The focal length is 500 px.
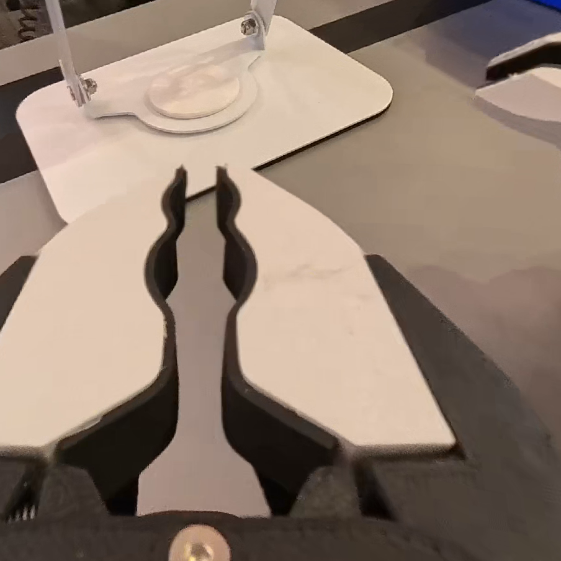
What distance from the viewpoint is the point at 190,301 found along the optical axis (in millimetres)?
234

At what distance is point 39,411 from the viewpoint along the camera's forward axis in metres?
0.065

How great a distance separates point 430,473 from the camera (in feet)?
0.222

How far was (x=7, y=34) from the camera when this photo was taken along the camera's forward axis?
5.976 ft

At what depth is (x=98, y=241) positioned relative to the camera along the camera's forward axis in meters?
0.093

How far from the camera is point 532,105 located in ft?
0.551

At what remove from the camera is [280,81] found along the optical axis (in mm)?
333

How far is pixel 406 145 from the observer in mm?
299
